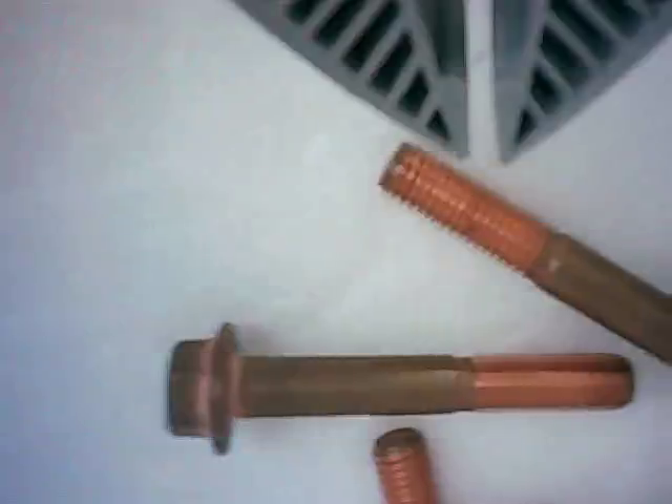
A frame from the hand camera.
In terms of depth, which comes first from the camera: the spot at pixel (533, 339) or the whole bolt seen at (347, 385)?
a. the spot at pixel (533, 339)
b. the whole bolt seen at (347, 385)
b
